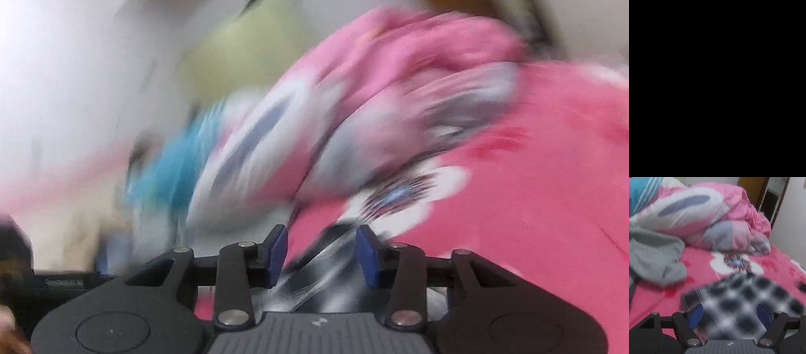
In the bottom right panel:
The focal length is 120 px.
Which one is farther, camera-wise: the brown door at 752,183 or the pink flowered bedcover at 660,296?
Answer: The farther one is the brown door.
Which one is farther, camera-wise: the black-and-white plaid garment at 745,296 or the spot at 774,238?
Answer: The farther one is the spot at 774,238.
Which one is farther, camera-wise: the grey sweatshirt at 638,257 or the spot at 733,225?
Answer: The farther one is the spot at 733,225.
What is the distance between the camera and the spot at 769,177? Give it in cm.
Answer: Roughly 217.8 cm.
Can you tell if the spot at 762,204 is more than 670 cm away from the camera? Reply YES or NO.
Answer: NO
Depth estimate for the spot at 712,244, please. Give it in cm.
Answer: Looks like 52.4 cm.
